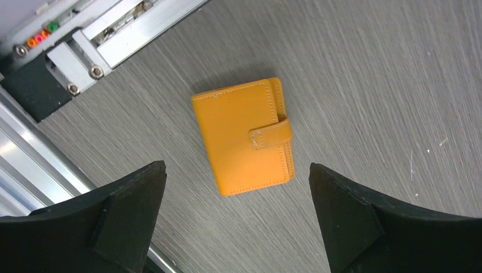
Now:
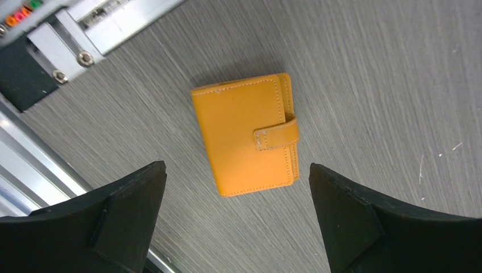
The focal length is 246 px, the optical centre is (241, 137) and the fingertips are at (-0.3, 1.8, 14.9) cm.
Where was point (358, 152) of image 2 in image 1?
[349, 150]
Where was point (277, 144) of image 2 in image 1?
[271, 143]
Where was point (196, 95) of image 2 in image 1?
[196, 100]
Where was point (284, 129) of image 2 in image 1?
[277, 129]
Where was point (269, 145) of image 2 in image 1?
[264, 144]
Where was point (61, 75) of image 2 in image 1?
[74, 88]
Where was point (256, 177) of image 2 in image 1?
[254, 176]
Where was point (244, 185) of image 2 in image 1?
[243, 184]
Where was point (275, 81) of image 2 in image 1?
[267, 85]
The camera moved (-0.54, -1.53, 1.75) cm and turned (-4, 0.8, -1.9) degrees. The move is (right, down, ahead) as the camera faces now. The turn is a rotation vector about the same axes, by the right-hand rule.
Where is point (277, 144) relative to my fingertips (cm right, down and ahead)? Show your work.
In image 1: (271, 143)
Lens distortion: small
With the camera's turn undone = (271, 143) rotated by (4, -0.8, 1.9) degrees = (268, 127)
Shift in y = 127 − 144 = -17 px
Pixels from centre = 127 − 137 = -10 px
Depth = (focal length × move down − pixels from centre × move ahead) / shift = (246 × (-1.53) − (-10) × 1.75) / (-17) = (-376.38 − (-17.5)) / (-17) = -358.88 / (-17) = 21.1 cm
Right of the camera = (x − centre x) × depth / focal length = (277 − 241) × 21.1 / 246 = 3.1 cm
Down from the camera = (y − centre y) × depth / focal length = (144 − 137) × 21.1 / 246 = 0.6 cm
Offset = (right, down, depth) − fingertips = (3.1, 0.6, 21.1) − (-0.3, 1.8, 14.9) = (3.4, -1.2, 6.2) cm
If I closed now, would that point be between the fingertips? no
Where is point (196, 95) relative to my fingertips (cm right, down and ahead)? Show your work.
In image 1: (196, 100)
Lens distortion: small
With the camera's turn undone = (196, 100) rotated by (4, -0.8, 1.9) degrees = (193, 81)
Shift in y = 81 − 95 = -14 px
Pixels from centre = 81 − 137 = -56 px
Depth = (focal length × move down − pixels from centre × move ahead) / shift = (246 × (-1.53) − (-56) × 1.75) / (-14) = (-376.38 − (-98)) / (-14) = -278.38 / (-14) = 19.9 cm
Right of the camera = (x − centre x) × depth / focal length = (196 − 241) × 19.9 / 246 = -3.6 cm
Down from the camera = (y − centre y) × depth / focal length = (95 − 137) × 19.9 / 246 = -3.4 cm
Offset = (right, down, depth) − fingertips = (-3.6, -3.4, 19.9) − (-0.3, 1.8, 14.9) = (-3.3, -5.2, 5.0) cm
If I closed now, would that point be between the fingertips? no
